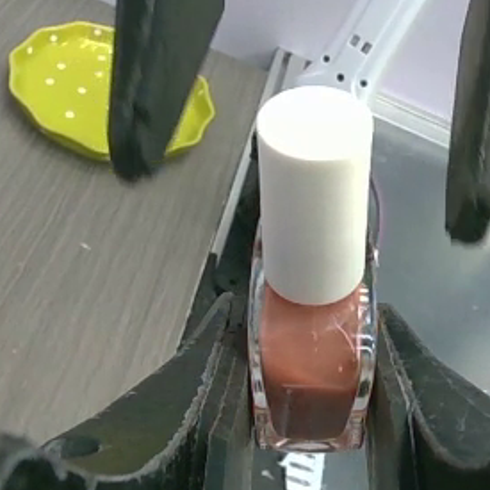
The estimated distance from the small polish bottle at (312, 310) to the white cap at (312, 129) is 32 millimeters.
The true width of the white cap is 14 millimeters.
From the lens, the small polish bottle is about 106 millimeters away.
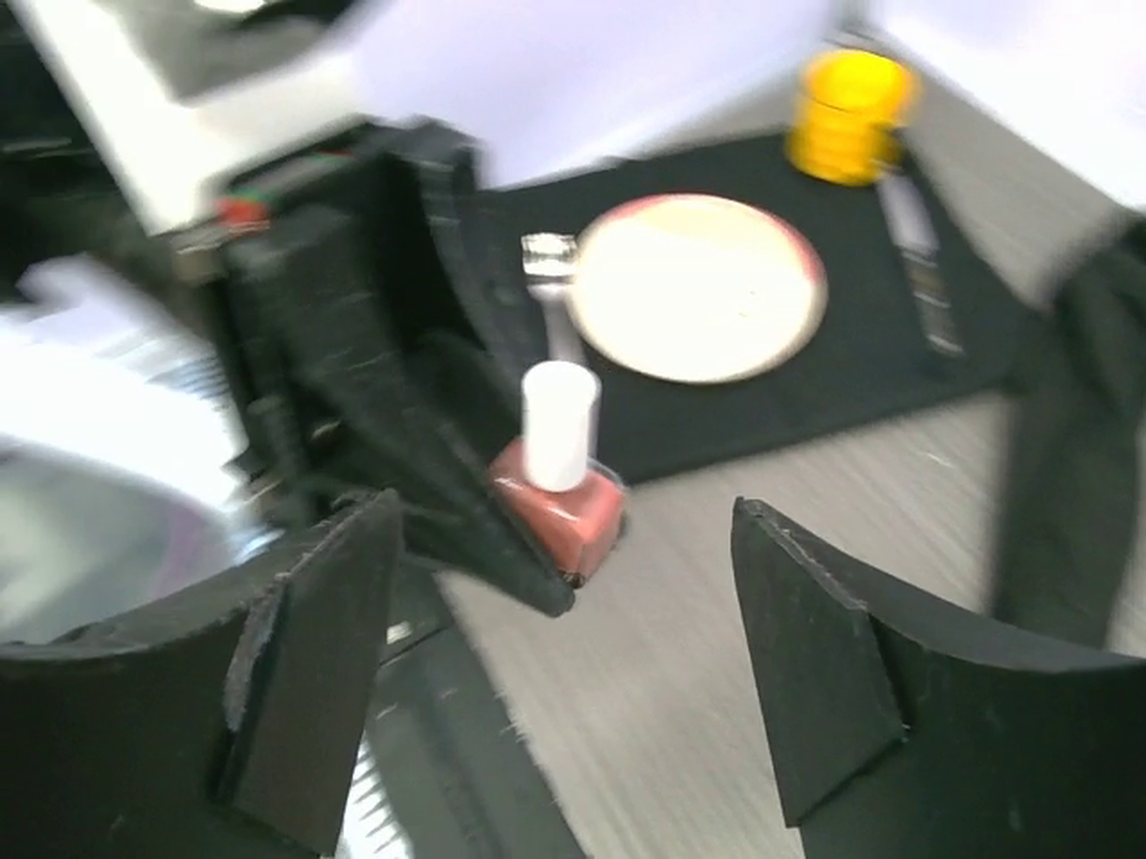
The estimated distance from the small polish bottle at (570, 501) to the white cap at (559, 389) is 35 millimeters.
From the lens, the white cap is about 158 millimeters away.
